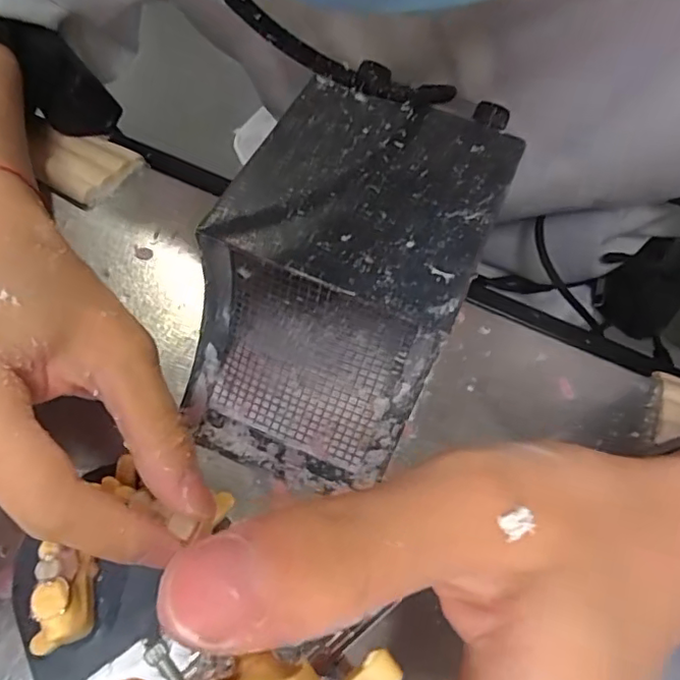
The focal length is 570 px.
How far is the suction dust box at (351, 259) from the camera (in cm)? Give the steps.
Endpoints: (430, 103), (280, 479)
True size ≈ 15.3 cm
Apparent size = √((430 - 280)² + (479 - 103)²) = 405 px
Depth = focal length · true size / apparent size = 570 · 15.3 / 405 = 21.5 cm
